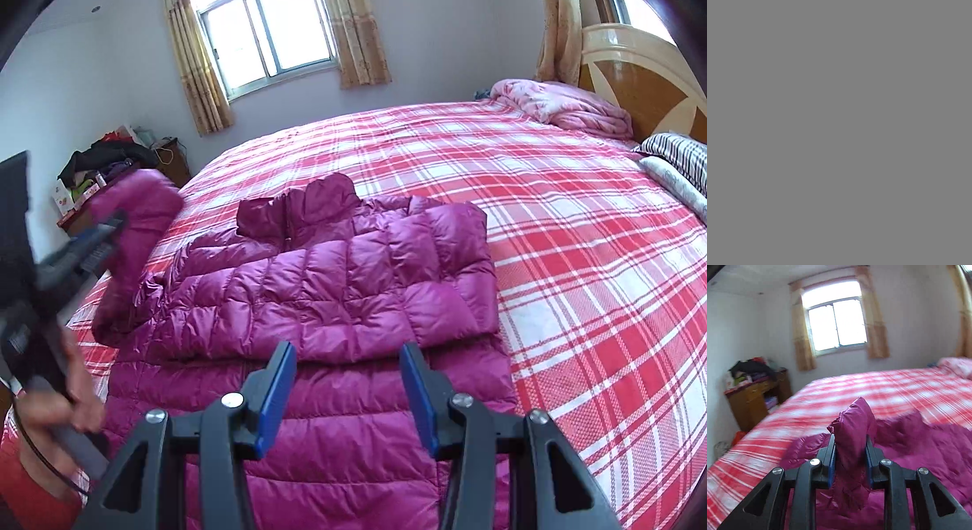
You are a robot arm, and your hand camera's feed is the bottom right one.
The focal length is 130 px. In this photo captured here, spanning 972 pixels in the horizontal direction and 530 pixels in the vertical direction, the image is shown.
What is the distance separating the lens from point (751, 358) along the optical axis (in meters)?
1.749

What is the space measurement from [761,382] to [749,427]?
0.675m

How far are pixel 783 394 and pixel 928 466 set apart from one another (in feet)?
7.480

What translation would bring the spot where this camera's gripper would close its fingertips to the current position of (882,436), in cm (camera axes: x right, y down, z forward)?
(9.4, 5.2, 15.4)

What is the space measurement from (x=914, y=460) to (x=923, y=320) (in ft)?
7.954

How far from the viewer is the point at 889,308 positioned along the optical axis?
161.9cm

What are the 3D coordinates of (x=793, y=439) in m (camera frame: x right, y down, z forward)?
(-0.160, 0.139, 0.388)

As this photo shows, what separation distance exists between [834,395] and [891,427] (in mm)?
495

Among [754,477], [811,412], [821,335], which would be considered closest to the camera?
[754,477]

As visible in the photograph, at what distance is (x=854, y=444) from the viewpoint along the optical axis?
0.284ft

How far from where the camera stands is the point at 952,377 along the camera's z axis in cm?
69.4

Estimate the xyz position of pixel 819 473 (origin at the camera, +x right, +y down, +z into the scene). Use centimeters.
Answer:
(-1.3, 4.5, 6.5)

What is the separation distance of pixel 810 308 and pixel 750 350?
1.388 meters

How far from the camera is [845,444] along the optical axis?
0.289 ft

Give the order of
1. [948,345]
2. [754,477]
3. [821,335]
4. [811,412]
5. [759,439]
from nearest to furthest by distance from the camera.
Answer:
[754,477] < [759,439] < [811,412] < [948,345] < [821,335]

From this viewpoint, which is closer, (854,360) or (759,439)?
(759,439)

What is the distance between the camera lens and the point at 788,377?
2.324 metres

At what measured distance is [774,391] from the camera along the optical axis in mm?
2038

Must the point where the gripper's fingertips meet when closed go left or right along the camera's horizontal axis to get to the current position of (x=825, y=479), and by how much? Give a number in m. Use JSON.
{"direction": "left", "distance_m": 0.018}

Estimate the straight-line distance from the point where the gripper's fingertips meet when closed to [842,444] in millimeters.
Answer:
40

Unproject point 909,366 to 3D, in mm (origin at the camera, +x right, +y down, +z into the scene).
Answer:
(1195, -550, 1876)

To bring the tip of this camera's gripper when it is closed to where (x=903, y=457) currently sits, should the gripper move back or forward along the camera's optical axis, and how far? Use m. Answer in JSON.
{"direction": "forward", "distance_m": 0.095}

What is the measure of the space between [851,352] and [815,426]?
5.978 ft

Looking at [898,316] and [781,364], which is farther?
[781,364]

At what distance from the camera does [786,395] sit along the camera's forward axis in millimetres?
2208

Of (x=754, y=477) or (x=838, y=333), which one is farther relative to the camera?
(x=838, y=333)

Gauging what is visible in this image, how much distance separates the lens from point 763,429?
0.486 meters
